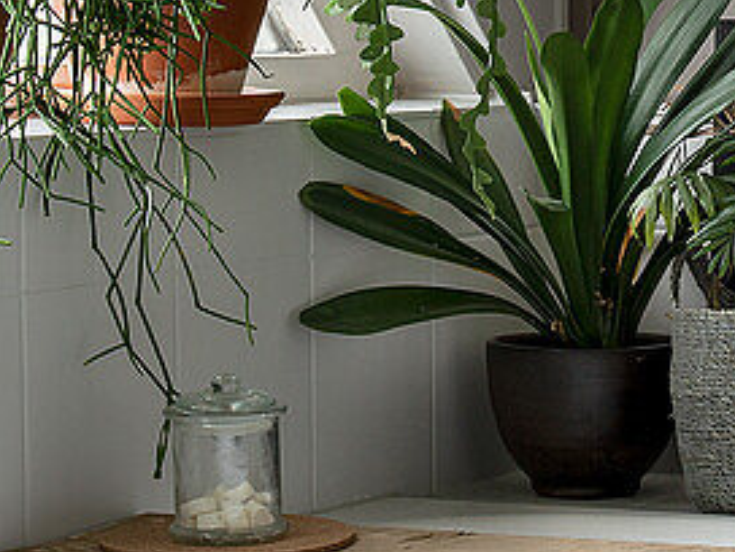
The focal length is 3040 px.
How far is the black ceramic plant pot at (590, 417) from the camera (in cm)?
299.8
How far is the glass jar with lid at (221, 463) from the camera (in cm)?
255.7
